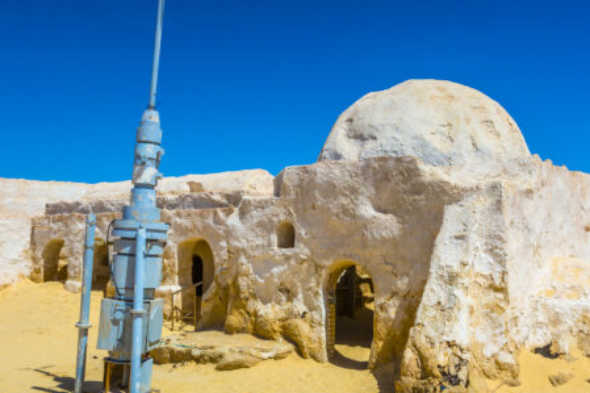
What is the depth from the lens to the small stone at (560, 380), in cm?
866.4
